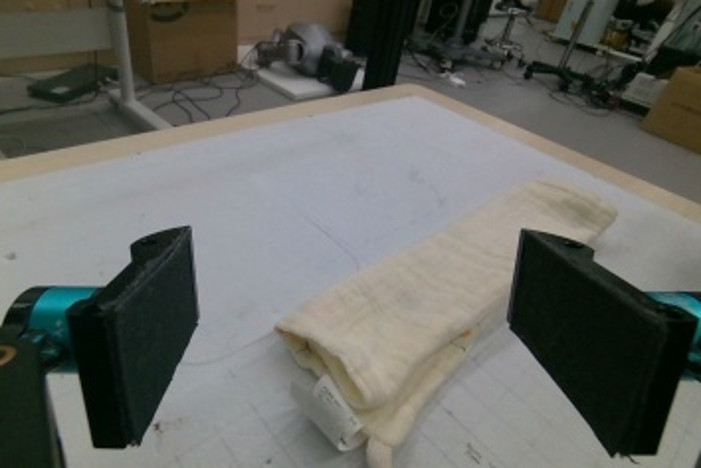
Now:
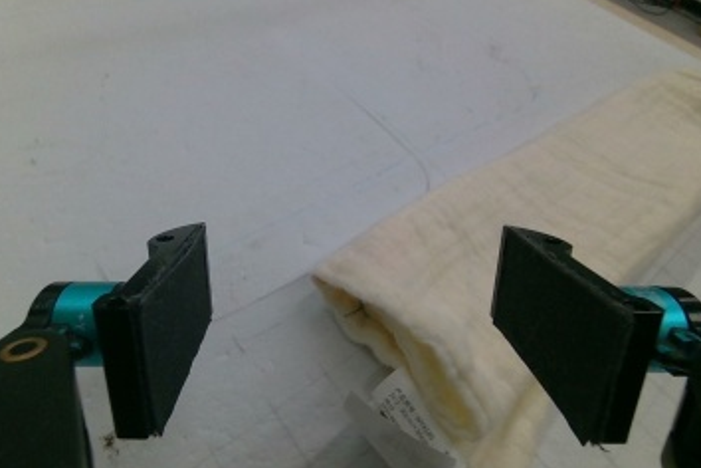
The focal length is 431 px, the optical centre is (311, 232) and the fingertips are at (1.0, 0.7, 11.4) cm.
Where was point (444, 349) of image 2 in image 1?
[346, 357]
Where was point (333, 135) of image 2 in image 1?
[293, 243]
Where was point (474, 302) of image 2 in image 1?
[378, 339]
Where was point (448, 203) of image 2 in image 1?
[362, 280]
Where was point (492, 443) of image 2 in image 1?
[386, 417]
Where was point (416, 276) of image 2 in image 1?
[338, 323]
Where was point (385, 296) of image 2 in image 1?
[313, 331]
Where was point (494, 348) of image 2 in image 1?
[387, 363]
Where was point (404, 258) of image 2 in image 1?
[331, 314]
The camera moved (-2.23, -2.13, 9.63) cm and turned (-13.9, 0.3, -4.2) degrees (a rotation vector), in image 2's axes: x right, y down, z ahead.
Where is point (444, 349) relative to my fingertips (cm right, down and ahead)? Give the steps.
Same point in image 1: (346, 357)
Lens distortion: small
With the camera's turn undone = (346, 357) rotated by (13.9, -0.3, 4.2) degrees = (337, 251)
Parallax in x = 337 - 444 = -107 px
Pixels from centre = 337 - 311 = 26 px
Depth = (focal length * move right - pixels from centre * move ahead) / parallax = (431 * (-2.23) - 26 * 9.63) / (-107) = (-961.13 - 250.38) / (-107) = -1211.51 / (-107) = 11.3 cm
Right of the camera = (x - centre x) * depth / focal length = (444 - 311) * 11.3 / 431 = 3.5 cm
Down from the camera = (y - centre y) * depth / focal length = (349 - 232) * 11.3 / 431 = 3.1 cm
From the fingertips = (right, down, depth) - fingertips = (3.5, 3.1, 11.3) - (1.0, 0.7, 11.4) = (2.5, 2.4, -0.1) cm
Between the fingers? no
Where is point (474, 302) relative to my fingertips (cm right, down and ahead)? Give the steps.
Same point in image 1: (378, 339)
Lens distortion: small
With the camera's turn undone = (378, 339) rotated by (13.9, -0.3, 4.2) degrees = (370, 237)
Parallax in x = 370 - 474 = -104 px
Pixels from centre = 370 - 311 = 59 px
Depth = (focal length * move right - pixels from centre * move ahead) / parallax = (431 * (-2.23) - 59 * 9.63) / (-104) = (-961.13 - 568.17) / (-104) = -1529.3 / (-104) = 14.7 cm
Right of the camera = (x - centre x) * depth / focal length = (474 - 311) * 14.7 / 431 = 5.6 cm
Down from the camera = (y - centre y) * depth / focal length = (302 - 232) * 14.7 / 431 = 2.4 cm
From the fingertips = (right, down, depth) - fingertips = (5.6, 2.4, 14.7) - (1.0, 0.7, 11.4) = (4.6, 1.7, 3.3) cm
Between the fingers? no
